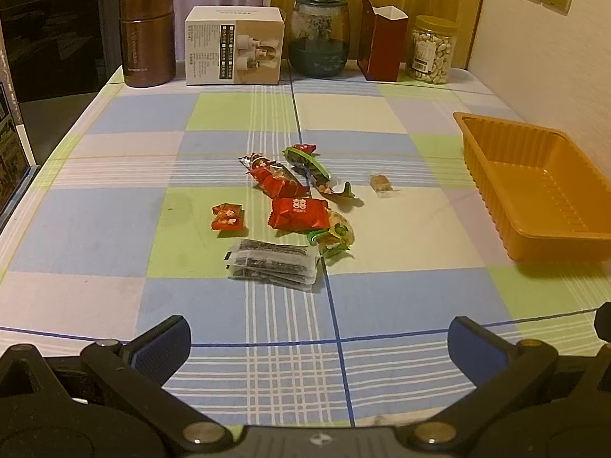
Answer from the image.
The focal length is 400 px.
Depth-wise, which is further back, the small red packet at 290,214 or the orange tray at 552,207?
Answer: The orange tray.
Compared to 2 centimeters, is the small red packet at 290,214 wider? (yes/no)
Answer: Yes.
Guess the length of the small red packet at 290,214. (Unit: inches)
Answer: 2.4 inches.
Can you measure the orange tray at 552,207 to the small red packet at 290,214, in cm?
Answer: 37.2 centimeters.
